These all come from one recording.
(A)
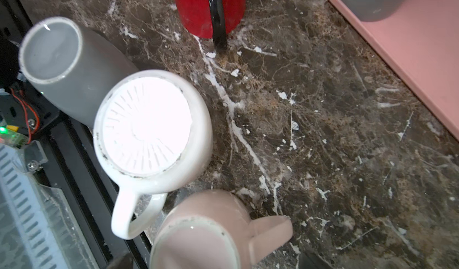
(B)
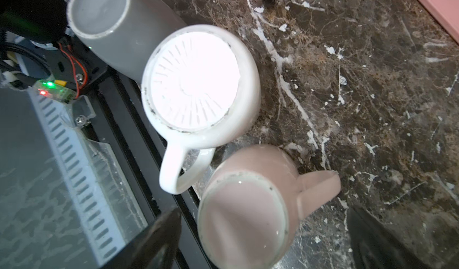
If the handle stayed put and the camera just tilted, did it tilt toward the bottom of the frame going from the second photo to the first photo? no
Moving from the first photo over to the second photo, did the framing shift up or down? down
